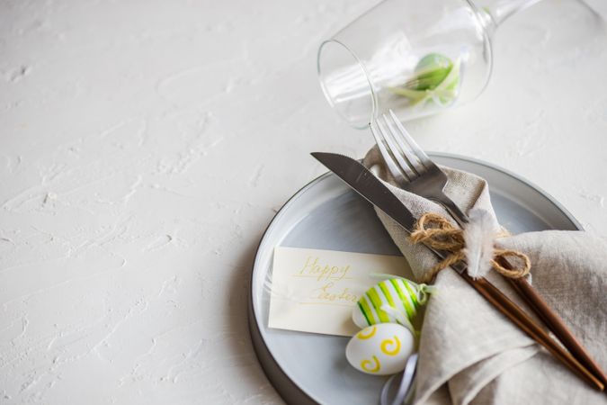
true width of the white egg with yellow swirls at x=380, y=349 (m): 0.026
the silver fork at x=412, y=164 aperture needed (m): 0.025
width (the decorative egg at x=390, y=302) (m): 0.030
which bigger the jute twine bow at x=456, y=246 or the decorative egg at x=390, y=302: jute twine bow
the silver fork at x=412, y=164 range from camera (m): 0.572
